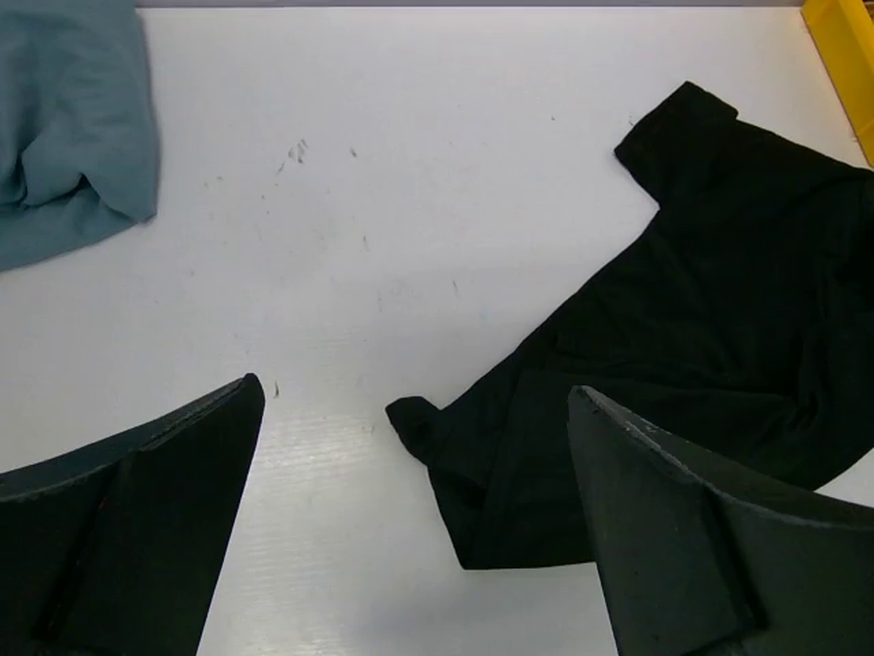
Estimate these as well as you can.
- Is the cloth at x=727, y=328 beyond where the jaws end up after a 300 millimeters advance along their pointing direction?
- no
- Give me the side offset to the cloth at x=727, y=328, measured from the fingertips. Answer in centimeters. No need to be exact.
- right: 26 centimeters
